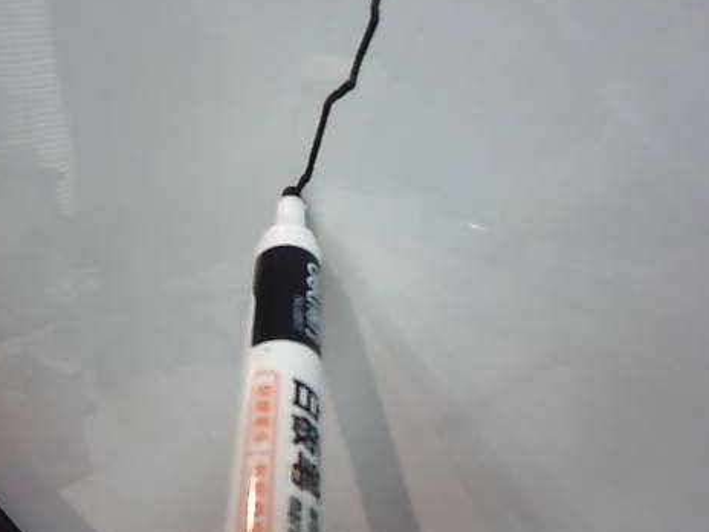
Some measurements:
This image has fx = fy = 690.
The estimated depth of the point at (314, 201) from the camera is 7 inches.
In this image, the depth of the pen at pixel (278, 418) is roughly 4 inches.
The distance from the camera to the whiteboard at pixel (569, 236) is 5 inches.
